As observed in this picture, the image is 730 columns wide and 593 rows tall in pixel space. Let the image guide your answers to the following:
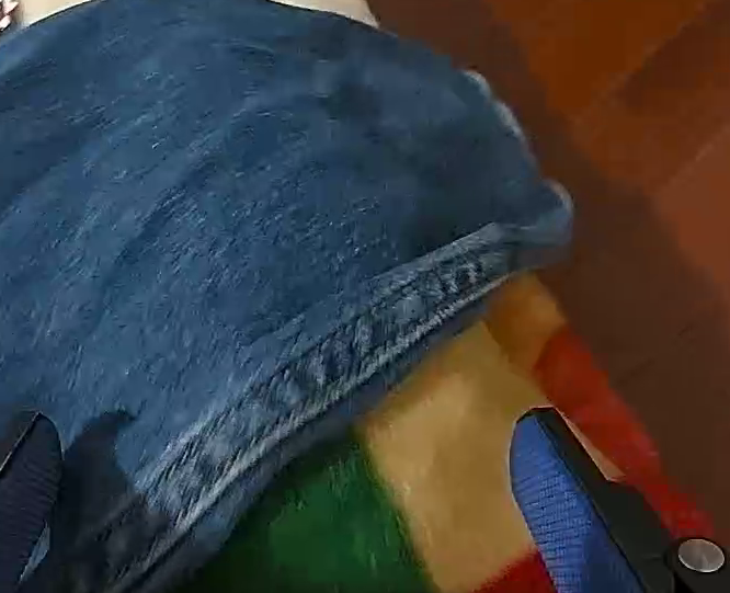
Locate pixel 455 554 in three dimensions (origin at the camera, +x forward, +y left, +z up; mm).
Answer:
(117, -17, -47)

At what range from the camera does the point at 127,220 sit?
0.431 feet

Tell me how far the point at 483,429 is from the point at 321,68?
0.104 m

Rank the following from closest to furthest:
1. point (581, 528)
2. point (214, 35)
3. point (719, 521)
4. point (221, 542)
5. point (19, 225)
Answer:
1. point (581, 528)
2. point (221, 542)
3. point (19, 225)
4. point (214, 35)
5. point (719, 521)

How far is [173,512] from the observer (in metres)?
0.107

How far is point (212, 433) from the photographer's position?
0.111 meters

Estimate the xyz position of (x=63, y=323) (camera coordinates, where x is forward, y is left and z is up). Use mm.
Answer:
(123, 59, -6)

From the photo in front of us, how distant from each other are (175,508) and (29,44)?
12.3 centimetres

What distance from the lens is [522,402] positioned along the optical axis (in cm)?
14.9

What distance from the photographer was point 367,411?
125 millimetres

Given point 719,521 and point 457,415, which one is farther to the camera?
point 719,521

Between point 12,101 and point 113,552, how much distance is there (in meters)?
0.108

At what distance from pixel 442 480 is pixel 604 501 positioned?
0.042 m

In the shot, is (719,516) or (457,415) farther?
(719,516)

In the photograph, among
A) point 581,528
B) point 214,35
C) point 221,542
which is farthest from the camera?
point 214,35

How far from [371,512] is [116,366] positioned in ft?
0.175

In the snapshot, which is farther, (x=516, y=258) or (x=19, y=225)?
(x=516, y=258)

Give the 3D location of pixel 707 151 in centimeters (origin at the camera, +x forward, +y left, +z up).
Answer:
(64.8, -37.3, 14.5)

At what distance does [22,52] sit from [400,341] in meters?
0.120

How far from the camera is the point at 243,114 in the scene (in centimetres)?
14.7

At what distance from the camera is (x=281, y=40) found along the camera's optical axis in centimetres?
17.3

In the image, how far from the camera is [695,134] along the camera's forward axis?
65.5 centimetres

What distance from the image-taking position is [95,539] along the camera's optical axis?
0.105 m
